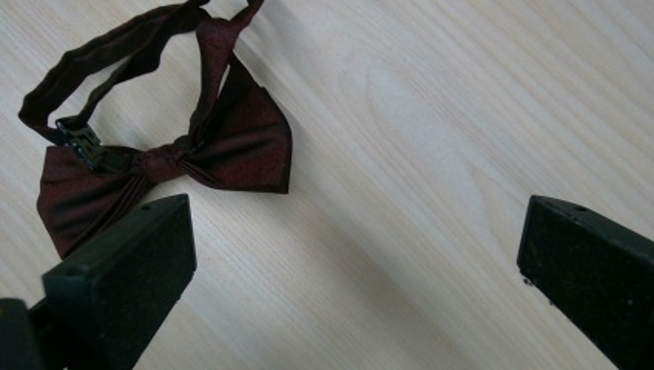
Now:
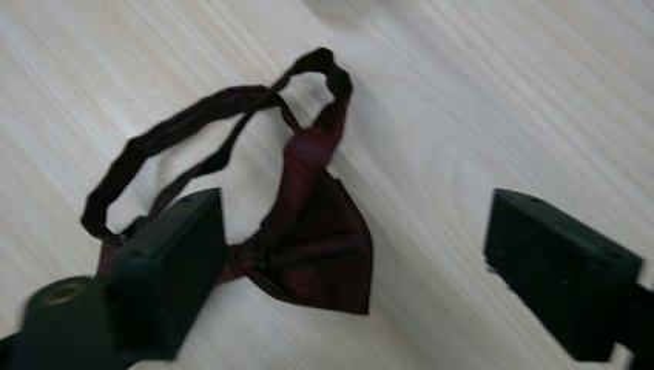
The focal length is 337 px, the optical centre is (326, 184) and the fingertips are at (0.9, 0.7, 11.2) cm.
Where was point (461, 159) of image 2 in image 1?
[373, 68]
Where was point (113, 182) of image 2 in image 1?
[51, 88]
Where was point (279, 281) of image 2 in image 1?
[210, 171]
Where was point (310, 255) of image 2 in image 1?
[235, 145]
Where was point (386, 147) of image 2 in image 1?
[306, 60]
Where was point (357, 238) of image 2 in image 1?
[276, 129]
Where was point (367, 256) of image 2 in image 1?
[285, 144]
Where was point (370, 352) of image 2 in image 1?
[300, 241]
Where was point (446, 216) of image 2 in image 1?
[361, 117]
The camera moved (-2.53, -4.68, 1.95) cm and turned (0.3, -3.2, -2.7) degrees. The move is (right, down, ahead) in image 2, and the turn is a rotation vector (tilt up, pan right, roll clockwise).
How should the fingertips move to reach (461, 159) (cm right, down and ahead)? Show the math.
In image 1: (373, 68)
Lens distortion: small
With the camera's turn undone = (373, 68) rotated by (-0.3, 3.2, 2.7) degrees = (398, 72)
Parallax in y = 72 - 159 = -87 px
Pixels from centre = 72 - 184 = -112 px
Depth = (focal length * move down - pixels from centre * move ahead) / parallax = (337 * (-4.68) - (-112) * 1.95) / (-87) = (-1577.16 - (-218.4)) / (-87) = -1358.76 / (-87) = 15.6 cm
Right of the camera = (x - centre x) * depth / focal length = (461 - 326) * 15.6 / 337 = 6.2 cm
Down from the camera = (y - centre y) * depth / focal length = (159 - 184) * 15.6 / 337 = -1.2 cm
From the fingertips = (right, down, depth) - fingertips = (6.2, -1.2, 15.6) - (0.9, 0.7, 11.2) = (5.3, -1.9, 4.4) cm
Would closing now pinch that exact spot? no
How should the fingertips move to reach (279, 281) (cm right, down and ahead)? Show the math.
In image 1: (210, 171)
Lens distortion: small
With the camera's turn undone = (210, 171) rotated by (-0.3, 3.2, 2.7) degrees = (231, 168)
Parallax in y = 168 - 281 = -113 px
Pixels from centre = 168 - 184 = -16 px
Depth = (focal length * move down - pixels from centre * move ahead) / parallax = (337 * (-4.68) - (-16) * 1.95) / (-113) = (-1577.16 - (-31.2)) / (-113) = -1545.96 / (-113) = 13.7 cm
Right of the camera = (x - centre x) * depth / focal length = (279 - 326) * 13.7 / 337 = -1.9 cm
Down from the camera = (y - centre y) * depth / focal length = (281 - 184) * 13.7 / 337 = 3.9 cm
From the fingertips = (right, down, depth) - fingertips = (-1.9, 3.9, 13.7) - (0.9, 0.7, 11.2) = (-2.8, 3.2, 2.5) cm
Would closing now pinch that exact spot? no
